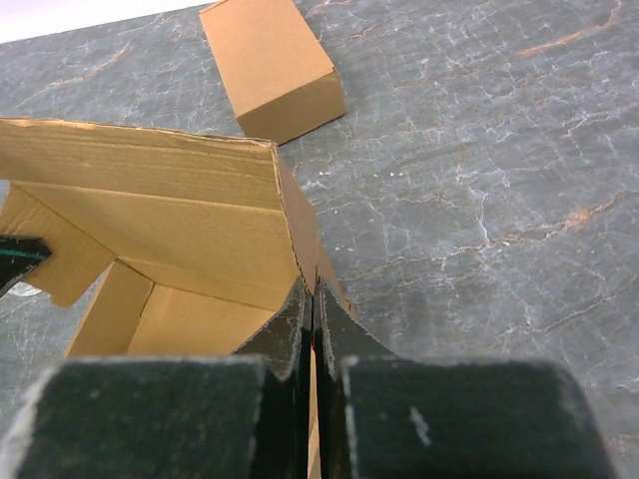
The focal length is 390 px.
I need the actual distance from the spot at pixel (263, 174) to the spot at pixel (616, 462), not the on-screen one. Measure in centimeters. Taking depth into account, the spot at pixel (263, 174) and the spot at pixel (616, 462) are 23.3 cm apart.
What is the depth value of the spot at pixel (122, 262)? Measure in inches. The spot at pixel (122, 262) lies at roughly 10.9 in from the camera.
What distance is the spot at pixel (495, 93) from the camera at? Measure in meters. The spot at pixel (495, 93) appears at a camera distance of 0.329 m.
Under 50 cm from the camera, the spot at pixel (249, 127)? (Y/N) Y
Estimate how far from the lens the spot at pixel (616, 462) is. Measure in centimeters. The estimated depth of the spot at pixel (616, 462) from the camera is 20.2 cm.
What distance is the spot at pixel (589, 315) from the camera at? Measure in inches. From the lens, the spot at pixel (589, 315) is about 9.3 in away.
